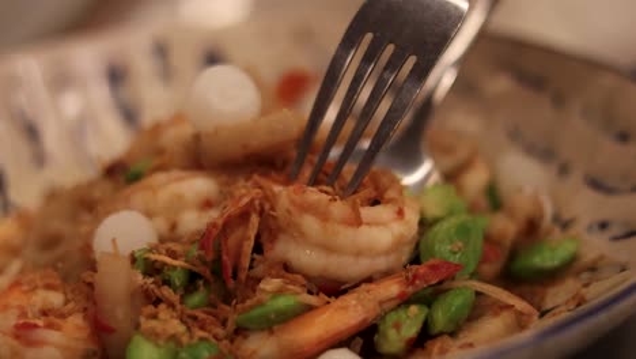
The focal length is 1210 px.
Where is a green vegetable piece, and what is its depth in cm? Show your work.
Pixel: (272, 312)
Edges: (237, 324), (302, 302)
Apparent span = √((302 - 237)² + (324 - 302)²) = 69 px
Physical span ≈ 1.8 cm
Distance from the camera = focal length · physical span / apparent span = 1210 · 1.8 / 69 = 31.6 cm
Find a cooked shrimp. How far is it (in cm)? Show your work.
Pixel: (344, 231)
Edges: (275, 234), (416, 227)
Apparent span = √((416 - 275)² + (234 - 227)²) = 141 px
Physical span ≈ 3.8 cm
Distance from the camera = focal length · physical span / apparent span = 1210 · 3.8 / 141 = 32.6 cm
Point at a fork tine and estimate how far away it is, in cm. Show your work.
Pixel: (326, 93)
Edges: (290, 177), (355, 26)
Apparent span = √((355 - 290)² + (177 - 26)²) = 164 px
Physical span ≈ 4.9 cm
Distance from the camera = focal length · physical span / apparent span = 1210 · 4.9 / 164 = 36.2 cm
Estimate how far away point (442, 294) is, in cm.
33.9
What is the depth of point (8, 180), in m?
0.459
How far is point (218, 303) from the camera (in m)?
0.333
